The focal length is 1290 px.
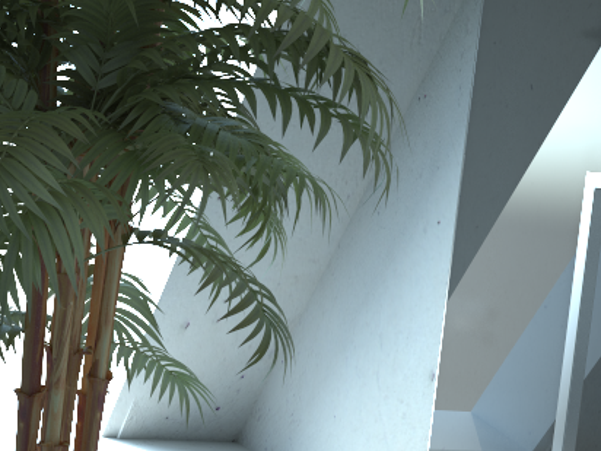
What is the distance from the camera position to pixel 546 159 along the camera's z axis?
2782 millimetres

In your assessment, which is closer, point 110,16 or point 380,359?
point 110,16

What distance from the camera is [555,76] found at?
279 centimetres

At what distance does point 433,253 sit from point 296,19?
1.73 m

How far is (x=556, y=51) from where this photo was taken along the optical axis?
279 centimetres

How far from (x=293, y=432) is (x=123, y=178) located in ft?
7.21

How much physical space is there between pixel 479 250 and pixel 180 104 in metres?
1.54

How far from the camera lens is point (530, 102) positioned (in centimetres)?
285

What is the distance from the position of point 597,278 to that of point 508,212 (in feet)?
1.07

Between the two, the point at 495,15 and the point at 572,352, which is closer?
the point at 572,352

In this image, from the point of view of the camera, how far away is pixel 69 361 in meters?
1.73

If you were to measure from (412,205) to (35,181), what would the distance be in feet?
6.59

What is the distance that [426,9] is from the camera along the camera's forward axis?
3.10 metres

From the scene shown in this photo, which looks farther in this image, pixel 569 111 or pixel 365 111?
pixel 569 111

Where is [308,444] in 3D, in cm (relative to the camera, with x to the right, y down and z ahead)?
(2, 60, 356)

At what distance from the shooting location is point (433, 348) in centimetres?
308

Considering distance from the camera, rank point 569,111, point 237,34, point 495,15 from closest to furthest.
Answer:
point 237,34
point 569,111
point 495,15

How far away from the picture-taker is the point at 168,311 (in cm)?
350

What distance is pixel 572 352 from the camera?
2.46 meters

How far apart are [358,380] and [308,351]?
282 mm

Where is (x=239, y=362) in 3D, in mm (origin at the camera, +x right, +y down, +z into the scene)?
(-175, 395, 3725)

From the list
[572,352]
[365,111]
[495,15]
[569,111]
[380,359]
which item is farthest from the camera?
[380,359]

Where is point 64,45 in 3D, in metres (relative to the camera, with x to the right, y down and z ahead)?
(-0.30, -0.23, 1.63)
